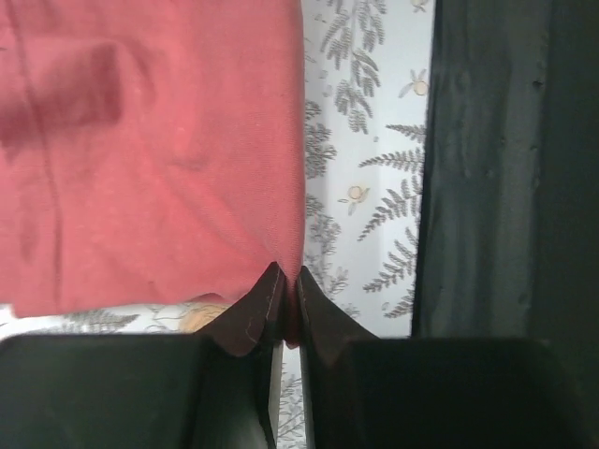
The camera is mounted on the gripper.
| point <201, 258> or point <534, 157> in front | point <201, 258> |
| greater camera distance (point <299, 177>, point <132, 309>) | point <132, 309> |
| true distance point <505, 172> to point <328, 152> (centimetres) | 10 |
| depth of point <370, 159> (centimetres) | 21 |
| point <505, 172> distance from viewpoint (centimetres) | 21 |
